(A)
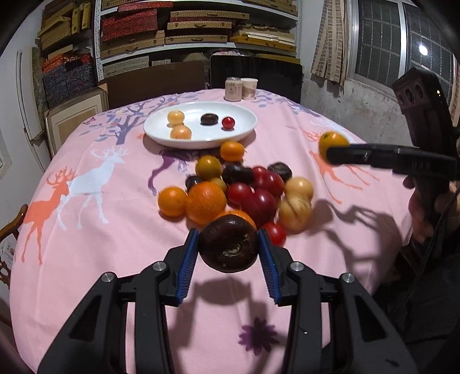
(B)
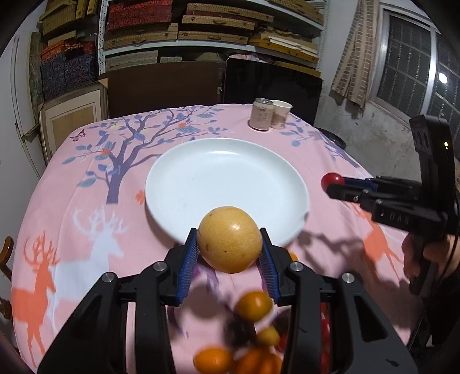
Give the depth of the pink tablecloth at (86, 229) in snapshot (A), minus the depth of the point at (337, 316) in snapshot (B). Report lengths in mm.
127 mm.

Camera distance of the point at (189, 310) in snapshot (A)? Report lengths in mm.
124 mm.

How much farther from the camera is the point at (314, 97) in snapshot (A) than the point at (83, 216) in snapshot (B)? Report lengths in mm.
1314 mm.

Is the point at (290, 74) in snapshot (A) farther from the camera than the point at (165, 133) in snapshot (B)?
Yes.

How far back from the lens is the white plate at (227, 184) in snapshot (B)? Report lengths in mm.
304 mm.

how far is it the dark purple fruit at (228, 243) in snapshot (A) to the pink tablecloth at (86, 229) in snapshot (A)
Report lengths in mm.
198 mm.

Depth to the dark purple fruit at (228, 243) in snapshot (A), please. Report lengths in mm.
111 mm.

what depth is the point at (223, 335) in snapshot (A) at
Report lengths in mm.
107 mm.

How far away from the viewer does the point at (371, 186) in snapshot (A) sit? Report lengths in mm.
257 mm.

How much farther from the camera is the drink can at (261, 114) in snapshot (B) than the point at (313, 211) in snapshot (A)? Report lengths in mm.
258 mm.

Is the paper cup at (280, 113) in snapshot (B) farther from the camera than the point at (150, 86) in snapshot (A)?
No.

